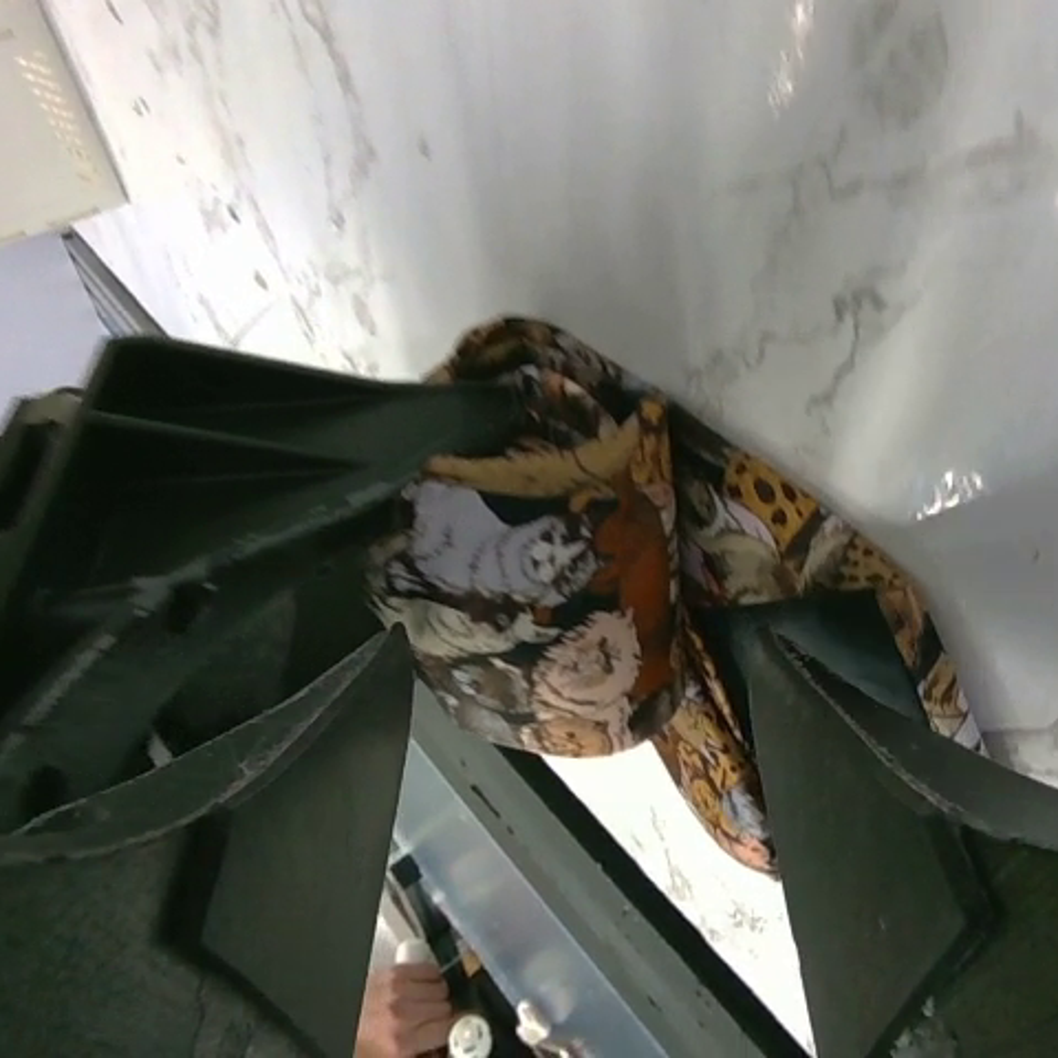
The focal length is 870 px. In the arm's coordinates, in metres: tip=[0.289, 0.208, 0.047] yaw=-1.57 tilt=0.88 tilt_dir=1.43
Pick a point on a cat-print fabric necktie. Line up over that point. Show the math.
Cat-print fabric necktie: at (543, 571)
Where the gripper would land: (631, 616)
Gap right in the image: about -0.012 m
Gap up in the image: about 0.009 m
Image right, in the arm's axes = (cos(yaw), sin(yaw)) = (cos(-1.57), sin(-1.57)) = (0.001, -1.000)
Image up, in the arm's axes = (-sin(yaw), cos(yaw)) = (1.000, 0.001)
Move = gap right * image right + gap up * image up = -0.012 * (0.001, -1.000) + 0.009 * (1.000, 0.001) = (0.009, 0.012) m
New position = tip + move = (0.289, 0.208) + (0.009, 0.012) = (0.298, 0.220) m
Distance to move = sqrt(0.009^2 + 0.012^2) = 0.015 m
Lined up already (within 0.02 m)? 0.015 < 0.02, so yes
